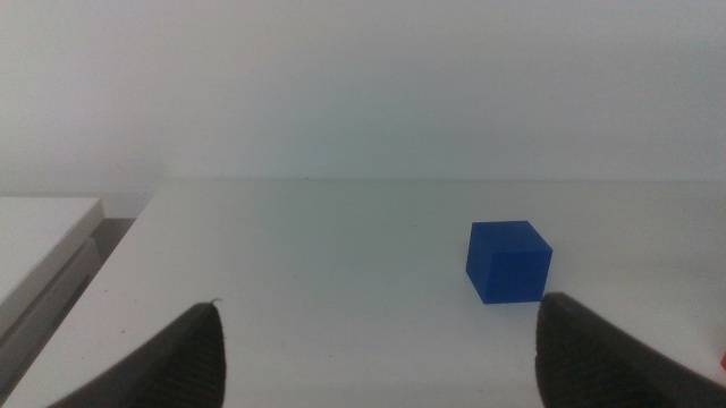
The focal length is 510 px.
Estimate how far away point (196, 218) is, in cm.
55.1
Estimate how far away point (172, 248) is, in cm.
49.5
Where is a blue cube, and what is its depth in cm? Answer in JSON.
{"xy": [511, 253], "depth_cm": 40.7}
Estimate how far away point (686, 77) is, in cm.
60.7
